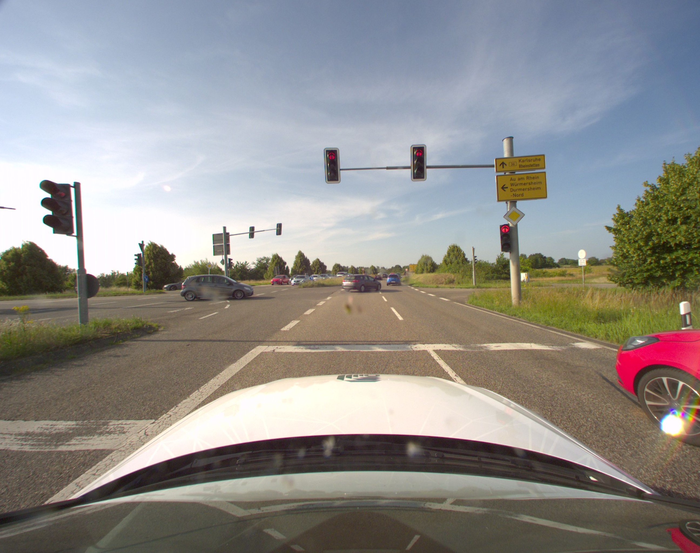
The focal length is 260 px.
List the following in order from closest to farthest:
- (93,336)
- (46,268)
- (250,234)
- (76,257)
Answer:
1. (93,336)
2. (76,257)
3. (250,234)
4. (46,268)

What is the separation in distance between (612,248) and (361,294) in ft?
49.8

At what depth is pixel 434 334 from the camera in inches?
254

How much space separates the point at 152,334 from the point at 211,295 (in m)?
9.95

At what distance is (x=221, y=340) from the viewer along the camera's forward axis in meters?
6.22

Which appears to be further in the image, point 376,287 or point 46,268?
point 46,268

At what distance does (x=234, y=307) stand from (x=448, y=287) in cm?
2108

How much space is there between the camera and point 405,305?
1277cm

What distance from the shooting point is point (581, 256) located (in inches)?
688

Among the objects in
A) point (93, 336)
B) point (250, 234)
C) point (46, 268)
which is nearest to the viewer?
point (93, 336)

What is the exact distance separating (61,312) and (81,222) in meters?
9.45

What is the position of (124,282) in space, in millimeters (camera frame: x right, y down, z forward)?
(-48394, 1526, 55101)

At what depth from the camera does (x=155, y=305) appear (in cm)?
1400

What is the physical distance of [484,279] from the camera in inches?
1182

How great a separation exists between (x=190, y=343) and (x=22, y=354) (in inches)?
97.5

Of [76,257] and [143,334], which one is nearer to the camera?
[76,257]

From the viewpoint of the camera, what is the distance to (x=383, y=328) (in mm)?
7345

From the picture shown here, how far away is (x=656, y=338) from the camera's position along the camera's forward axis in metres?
2.59

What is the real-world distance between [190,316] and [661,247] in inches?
884

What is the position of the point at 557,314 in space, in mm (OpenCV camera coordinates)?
(6423, 1226, 8298)

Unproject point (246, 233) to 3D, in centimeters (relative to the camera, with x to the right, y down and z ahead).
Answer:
(-1289, -489, 3109)

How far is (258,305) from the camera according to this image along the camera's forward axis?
1334cm

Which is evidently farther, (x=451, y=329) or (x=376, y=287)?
(x=376, y=287)
